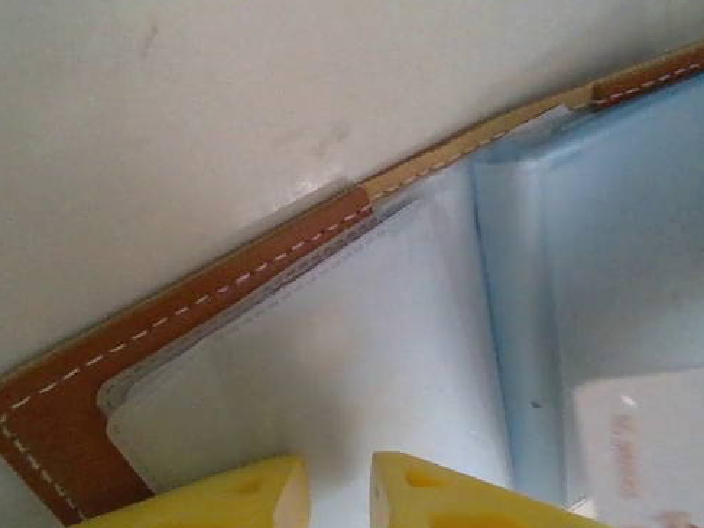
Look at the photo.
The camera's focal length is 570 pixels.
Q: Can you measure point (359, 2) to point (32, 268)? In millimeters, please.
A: 52 mm
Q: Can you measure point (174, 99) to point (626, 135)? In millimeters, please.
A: 70 mm
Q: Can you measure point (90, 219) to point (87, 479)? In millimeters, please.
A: 36 mm
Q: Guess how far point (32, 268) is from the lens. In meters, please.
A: 0.063 m
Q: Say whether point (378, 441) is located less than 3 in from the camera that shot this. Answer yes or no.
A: no
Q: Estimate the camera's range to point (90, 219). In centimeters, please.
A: 6.5 cm
